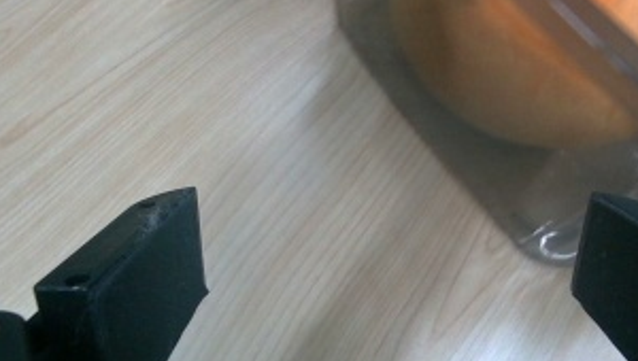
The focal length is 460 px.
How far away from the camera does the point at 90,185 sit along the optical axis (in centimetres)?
23.1

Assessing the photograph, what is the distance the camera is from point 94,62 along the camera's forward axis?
10.35 inches

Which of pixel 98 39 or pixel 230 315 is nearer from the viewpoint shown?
pixel 230 315

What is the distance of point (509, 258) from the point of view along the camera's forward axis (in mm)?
214

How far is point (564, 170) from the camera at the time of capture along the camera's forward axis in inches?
9.18

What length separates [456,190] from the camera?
0.751 ft

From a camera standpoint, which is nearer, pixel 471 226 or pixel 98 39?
pixel 471 226

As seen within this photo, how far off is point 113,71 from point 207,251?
4.68 inches

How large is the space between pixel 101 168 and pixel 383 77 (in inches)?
6.09

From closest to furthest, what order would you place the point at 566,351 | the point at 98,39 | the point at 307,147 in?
the point at 566,351, the point at 307,147, the point at 98,39

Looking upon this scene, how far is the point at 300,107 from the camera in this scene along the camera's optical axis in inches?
9.84

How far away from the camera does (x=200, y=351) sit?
197 millimetres

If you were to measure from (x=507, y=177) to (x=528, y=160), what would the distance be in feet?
0.053

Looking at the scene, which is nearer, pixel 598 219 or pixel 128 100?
pixel 598 219

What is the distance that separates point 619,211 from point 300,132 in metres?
0.177

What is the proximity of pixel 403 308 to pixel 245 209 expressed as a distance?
0.288 ft

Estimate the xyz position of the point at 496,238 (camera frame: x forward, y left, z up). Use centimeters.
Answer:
(21.8, -8.6, -2.8)

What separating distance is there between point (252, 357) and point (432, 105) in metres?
0.158

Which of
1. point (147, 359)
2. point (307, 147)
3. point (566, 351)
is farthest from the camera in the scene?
point (307, 147)

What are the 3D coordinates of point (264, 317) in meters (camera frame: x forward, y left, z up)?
(0.203, 0.024, -0.061)

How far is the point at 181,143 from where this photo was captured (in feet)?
0.790

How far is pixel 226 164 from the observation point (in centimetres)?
23.6

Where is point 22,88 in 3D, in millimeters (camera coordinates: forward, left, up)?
(256, 157, 49)
